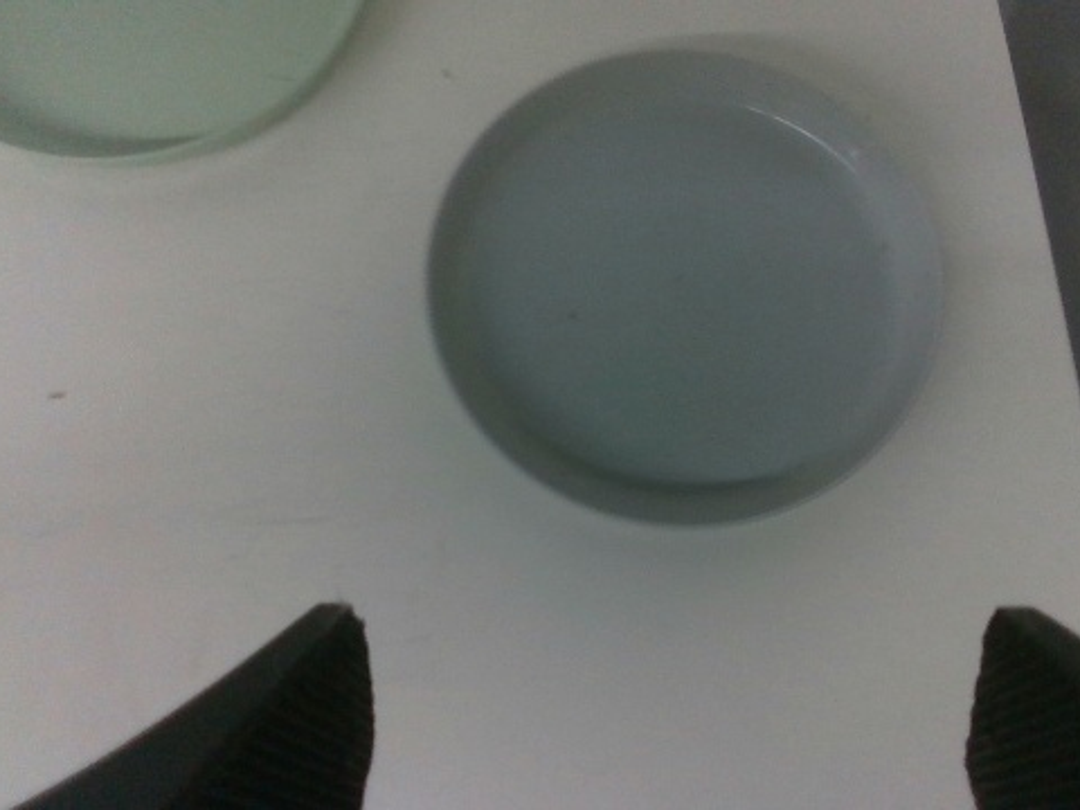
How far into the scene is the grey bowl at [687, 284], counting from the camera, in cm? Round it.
39 cm
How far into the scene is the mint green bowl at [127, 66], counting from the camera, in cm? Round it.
41 cm
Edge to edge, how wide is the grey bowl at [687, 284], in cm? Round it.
19 cm
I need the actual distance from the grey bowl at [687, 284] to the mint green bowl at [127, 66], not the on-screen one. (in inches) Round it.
10 in
